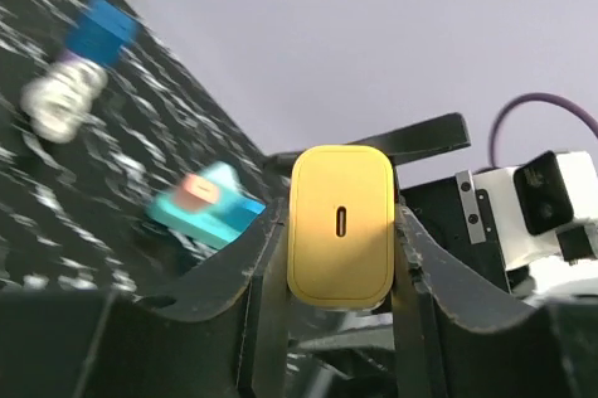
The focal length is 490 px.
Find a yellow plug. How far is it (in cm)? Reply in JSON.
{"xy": [343, 184], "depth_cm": 13.0}
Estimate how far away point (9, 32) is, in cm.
63.8
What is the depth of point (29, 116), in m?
0.583
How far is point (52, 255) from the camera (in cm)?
50.6
